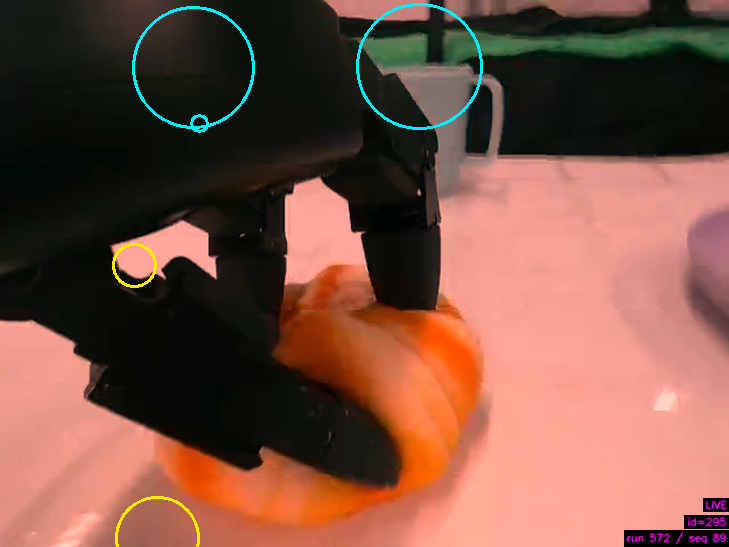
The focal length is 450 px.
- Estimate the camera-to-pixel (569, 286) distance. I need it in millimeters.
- 243 millimetres
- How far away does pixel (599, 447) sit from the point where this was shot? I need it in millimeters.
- 149 millimetres
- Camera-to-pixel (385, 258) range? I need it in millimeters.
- 138 millimetres
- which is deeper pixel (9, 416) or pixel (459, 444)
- pixel (9, 416)
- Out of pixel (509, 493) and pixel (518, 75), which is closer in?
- pixel (509, 493)
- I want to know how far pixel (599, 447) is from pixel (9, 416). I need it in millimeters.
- 224 millimetres
